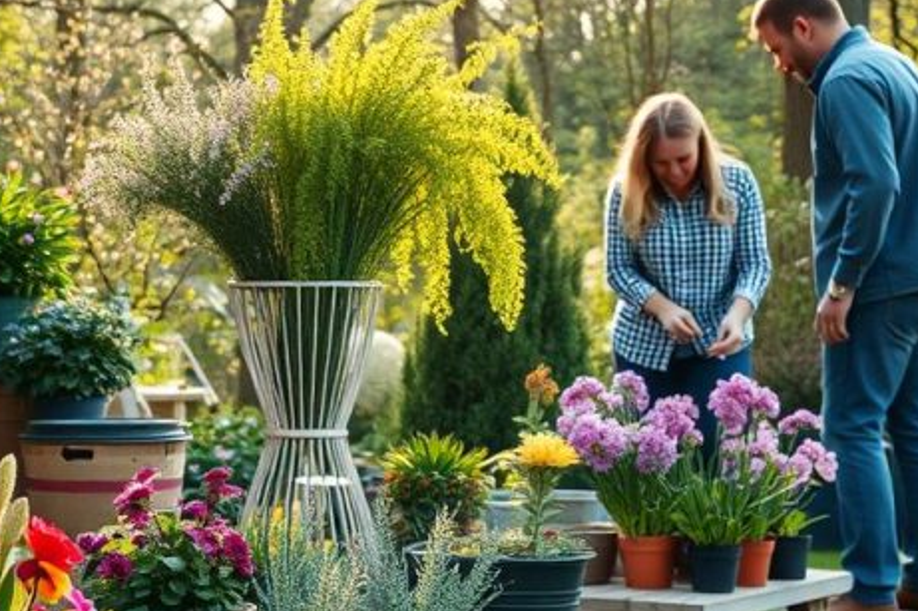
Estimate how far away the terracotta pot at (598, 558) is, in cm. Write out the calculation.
Endpoints: (594, 522), (594, 585)
Physical size ≈ 19.5 cm
Size in pixels = 585 - 522 = 63 px
Focal length ≈ 2070 px
Depth = focal length × physical size / size in pixels = 2070 × 19.5 / 63 = 640.7 cm
